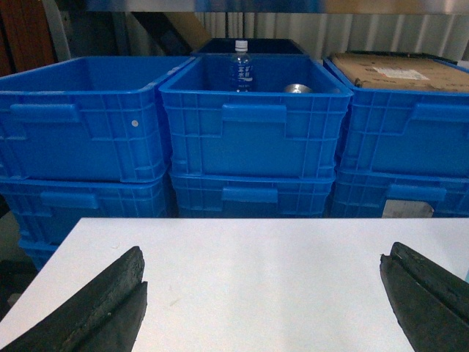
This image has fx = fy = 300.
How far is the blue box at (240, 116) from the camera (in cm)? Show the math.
True size ~ 28.8 cm
Endpoints: (168, 116), (343, 116)
Apparent size = 343 - 168 = 175 px
Distance = focal length * true size / apparent size = 300 * 28.8 / 175 = 49.4 cm
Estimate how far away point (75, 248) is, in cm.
46.1
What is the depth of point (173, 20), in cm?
119.5
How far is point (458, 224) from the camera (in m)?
0.52
